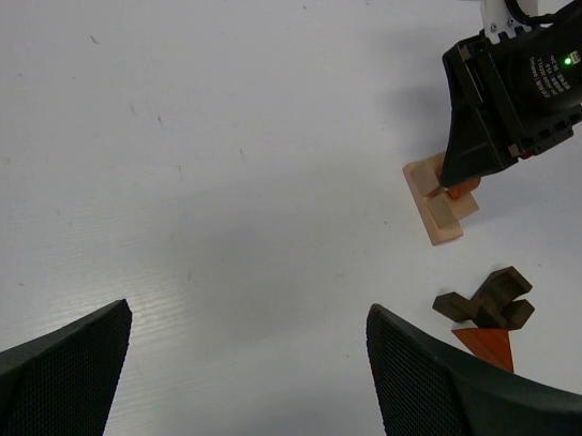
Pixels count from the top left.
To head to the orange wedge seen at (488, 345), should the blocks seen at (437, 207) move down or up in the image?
down

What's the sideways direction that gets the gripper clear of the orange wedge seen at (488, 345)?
left

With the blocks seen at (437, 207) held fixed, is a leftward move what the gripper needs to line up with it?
no

